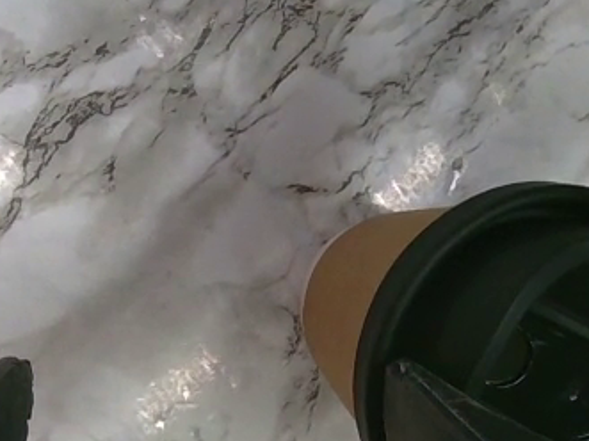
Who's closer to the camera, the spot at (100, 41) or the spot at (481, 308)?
the spot at (481, 308)

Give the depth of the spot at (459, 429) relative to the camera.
101 mm

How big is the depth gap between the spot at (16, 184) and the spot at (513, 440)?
114 mm

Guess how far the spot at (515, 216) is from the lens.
155 mm

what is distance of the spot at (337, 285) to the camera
200 mm

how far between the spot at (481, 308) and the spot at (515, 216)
26 mm

